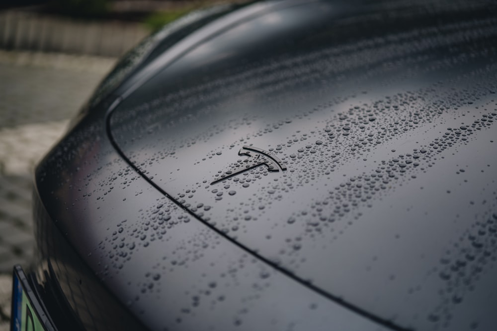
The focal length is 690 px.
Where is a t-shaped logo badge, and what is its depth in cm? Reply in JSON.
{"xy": [252, 163], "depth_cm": 63.1}
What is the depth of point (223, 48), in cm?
75.2
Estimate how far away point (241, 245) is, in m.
0.596
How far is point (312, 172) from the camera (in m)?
0.620
